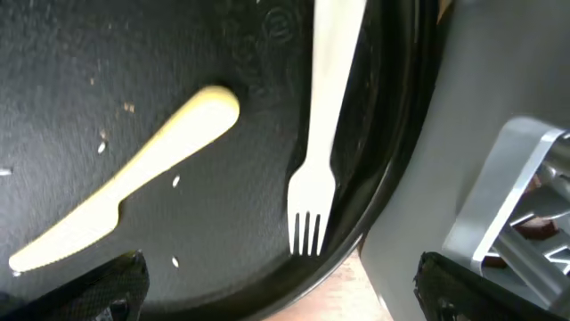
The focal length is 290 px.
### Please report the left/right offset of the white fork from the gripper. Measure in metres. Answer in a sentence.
The side-to-side move that centers the gripper on the white fork is 0.024 m to the right.

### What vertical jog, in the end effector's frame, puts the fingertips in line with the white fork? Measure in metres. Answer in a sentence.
The TCP, moving up or down in the tool frame to center on the white fork, needs to go 0.077 m up.

